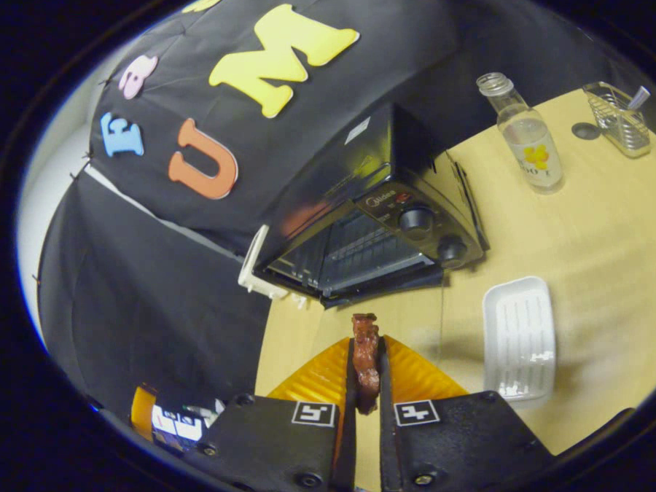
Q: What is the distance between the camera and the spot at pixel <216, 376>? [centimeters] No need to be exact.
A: ~84 cm
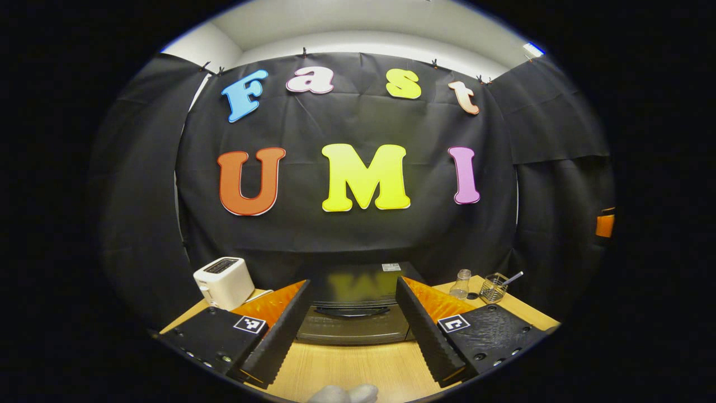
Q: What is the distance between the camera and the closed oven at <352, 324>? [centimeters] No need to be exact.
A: ~28 cm
